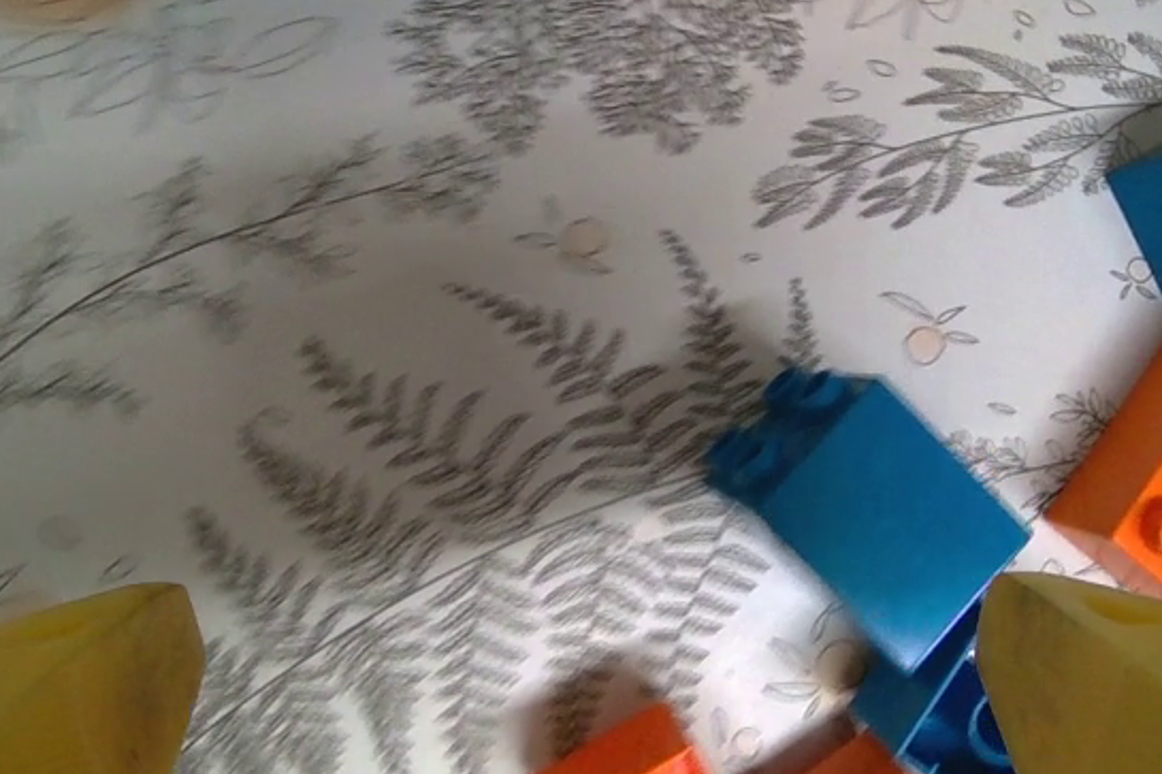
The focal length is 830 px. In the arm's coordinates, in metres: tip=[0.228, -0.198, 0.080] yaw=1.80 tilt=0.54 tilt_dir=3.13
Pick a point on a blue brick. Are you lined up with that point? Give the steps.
Blue brick: pixel (875, 514)
Where the gripper would land: (537, 517)
Error right in the picture ≈ 0.052 m
Error up in the picture ≈ 0.003 m
Picture right, in the arm's axes = (cos(yaw), sin(yaw)) = (cos(1.80), sin(1.80)) = (-0.227, 0.974)
Picture up, in the arm's axes = (-sin(yaw), cos(yaw)) = (-0.974, -0.227)
Move = error right × picture right + error up × picture up = 0.052 × (-0.227, 0.974) + 0.003 × (-0.974, -0.227) = (-0.015, 0.050) m
Target = tip + move = (0.228, -0.198) + (-0.015, 0.050) = (0.213, -0.148) m
Distance to move = √((-0.015)² + 0.050²) = 0.052 m
Lined up (within 0.02 m)? 0.052 ≥ 0.02, so no
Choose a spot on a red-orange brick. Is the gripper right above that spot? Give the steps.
Red-orange brick: pixel (630, 770)
Where the gripper would land: (537, 517)
Error right in the picture ≈ 0.013 m
Error up in the picture ≈ -0.040 m
Picture right, in the arm's axes = (cos(yaw), sin(yaw)) = (cos(1.80), sin(1.80)) = (-0.227, 0.974)
Picture up, in the arm's axes = (-sin(yaw), cos(yaw)) = (-0.974, -0.227)
Move = error right × picture right + error up × picture up = 0.013 × (-0.227, 0.974) + (-0.040) × (-0.974, -0.227) = (0.036, 0.022) m
Target = tip + move = (0.228, -0.198) + (0.036, 0.022) = (0.264, -0.176) m
Distance to move = √(0.036² + 0.022²) = 0.042 m
Lined up (within 0.02 m)? 0.042 ≥ 0.02, so no
